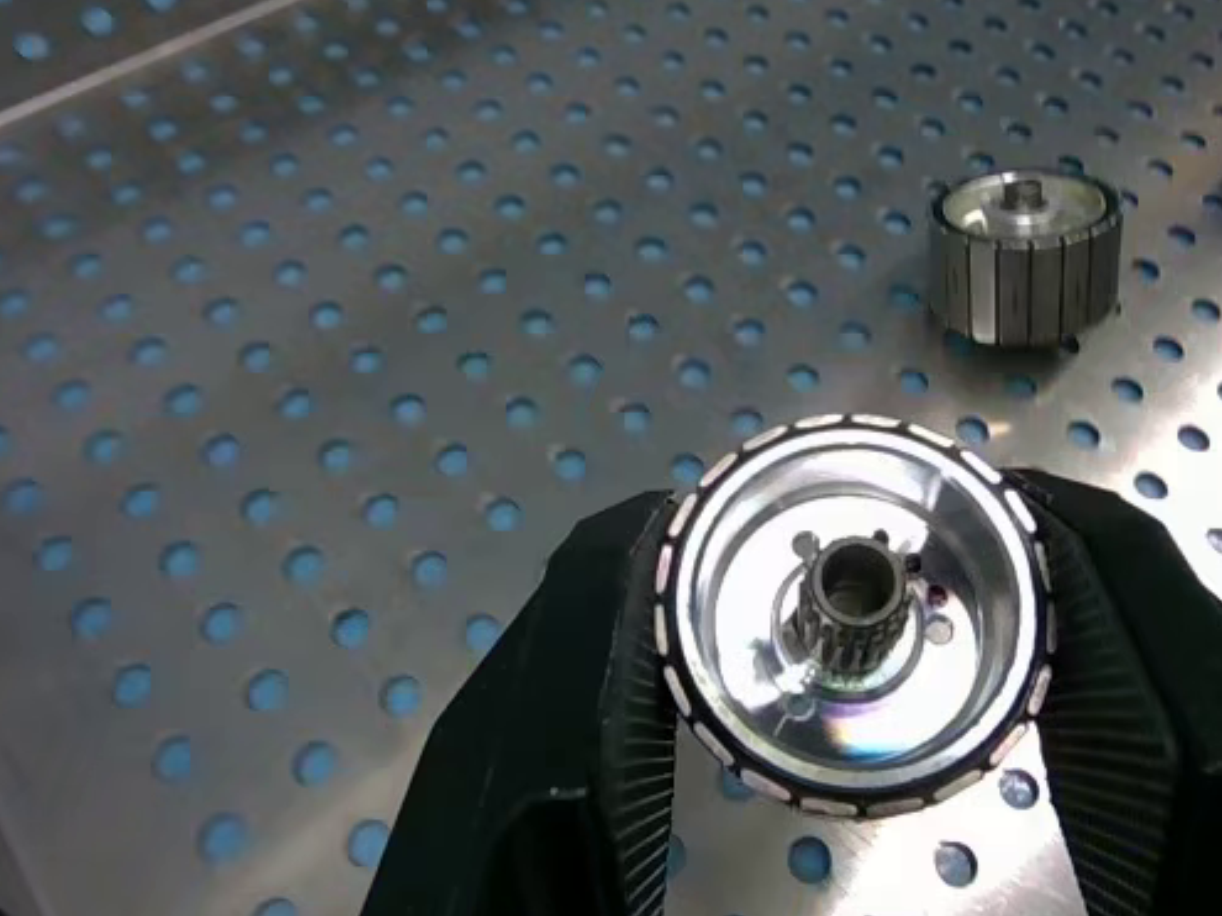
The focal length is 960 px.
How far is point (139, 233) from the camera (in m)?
0.204
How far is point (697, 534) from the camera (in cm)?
9.3
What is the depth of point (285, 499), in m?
0.171
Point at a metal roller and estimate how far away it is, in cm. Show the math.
Position in the image: (1025, 243)
Edges: (932, 255), (1120, 261)
Size in the image = sqrt((1120 - 932)^2 + (261 - 255)^2) = 188 px
Actual size ≈ 3.7 cm
Depth = focal length * actual size / size in the image = 960 * 3.7 / 188 = 18.9 cm
